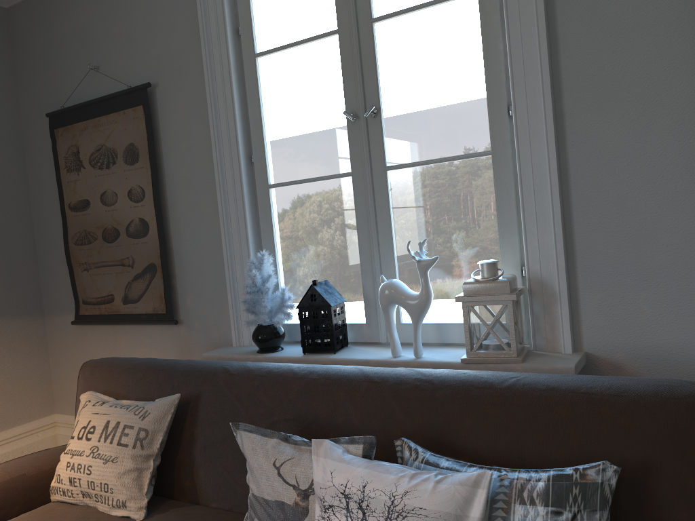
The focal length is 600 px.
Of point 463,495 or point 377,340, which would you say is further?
point 377,340

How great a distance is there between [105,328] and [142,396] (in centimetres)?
118

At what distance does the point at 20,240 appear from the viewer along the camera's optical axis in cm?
334

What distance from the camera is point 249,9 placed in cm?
256

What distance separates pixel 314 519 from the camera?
146 cm

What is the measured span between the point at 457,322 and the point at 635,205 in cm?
72

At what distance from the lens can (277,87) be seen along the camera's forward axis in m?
2.53

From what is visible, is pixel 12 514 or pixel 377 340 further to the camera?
pixel 377 340

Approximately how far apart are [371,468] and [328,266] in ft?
3.90

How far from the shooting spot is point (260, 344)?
2.42 metres

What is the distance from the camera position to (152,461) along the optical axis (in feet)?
6.23

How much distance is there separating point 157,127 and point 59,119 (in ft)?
2.22

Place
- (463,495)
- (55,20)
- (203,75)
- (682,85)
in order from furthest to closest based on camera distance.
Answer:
(55,20), (203,75), (682,85), (463,495)

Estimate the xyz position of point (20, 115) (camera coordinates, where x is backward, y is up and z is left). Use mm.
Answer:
(-3378, 791, 1834)

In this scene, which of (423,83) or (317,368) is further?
(423,83)

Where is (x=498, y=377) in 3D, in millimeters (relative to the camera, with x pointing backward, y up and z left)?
(-1547, -311, -388)

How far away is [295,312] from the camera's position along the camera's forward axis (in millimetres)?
2577

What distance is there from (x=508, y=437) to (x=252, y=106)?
1.76 m

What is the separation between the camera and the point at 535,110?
1937 millimetres

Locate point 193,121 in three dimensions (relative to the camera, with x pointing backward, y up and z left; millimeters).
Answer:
(-2718, 609, 694)

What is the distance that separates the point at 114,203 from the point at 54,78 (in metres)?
0.82

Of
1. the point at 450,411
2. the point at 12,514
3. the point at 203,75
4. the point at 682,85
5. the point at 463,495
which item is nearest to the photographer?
the point at 463,495

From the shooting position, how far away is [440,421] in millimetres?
1546
